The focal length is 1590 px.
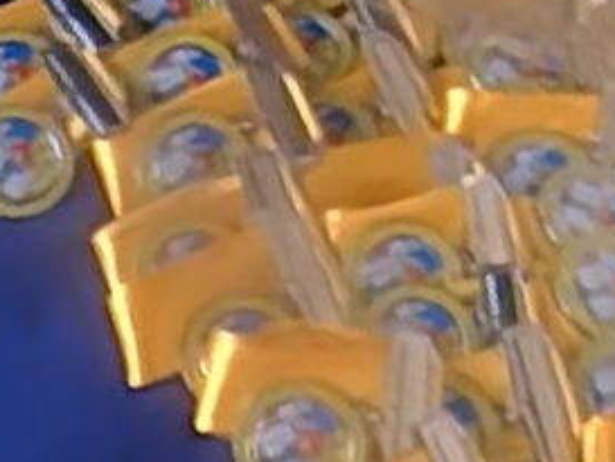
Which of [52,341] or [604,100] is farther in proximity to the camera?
[604,100]

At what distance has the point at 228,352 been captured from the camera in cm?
47.8

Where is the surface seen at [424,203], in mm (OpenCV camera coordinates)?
(37, -9, 510)

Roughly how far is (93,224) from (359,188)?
0.087 m

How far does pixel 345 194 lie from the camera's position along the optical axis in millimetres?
521

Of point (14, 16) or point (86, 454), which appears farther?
point (14, 16)

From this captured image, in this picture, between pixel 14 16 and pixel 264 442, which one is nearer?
pixel 264 442

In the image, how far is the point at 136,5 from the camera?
55.5 cm

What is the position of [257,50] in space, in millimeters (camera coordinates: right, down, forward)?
(-17, -62, 546)

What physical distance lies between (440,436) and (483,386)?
25 millimetres

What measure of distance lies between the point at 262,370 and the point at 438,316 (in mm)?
63

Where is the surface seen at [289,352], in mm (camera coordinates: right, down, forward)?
(-6, 36, 478)

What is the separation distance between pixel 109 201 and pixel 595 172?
16.2 centimetres

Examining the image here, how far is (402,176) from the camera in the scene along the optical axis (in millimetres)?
524

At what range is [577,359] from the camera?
503 mm

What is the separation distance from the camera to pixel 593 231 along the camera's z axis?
526 mm

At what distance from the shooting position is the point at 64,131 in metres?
0.521

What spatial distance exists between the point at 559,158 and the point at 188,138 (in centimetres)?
12.5

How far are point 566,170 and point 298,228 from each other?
3.81 inches

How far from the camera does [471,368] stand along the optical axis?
496 mm

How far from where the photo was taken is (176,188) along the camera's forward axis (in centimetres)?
51.6
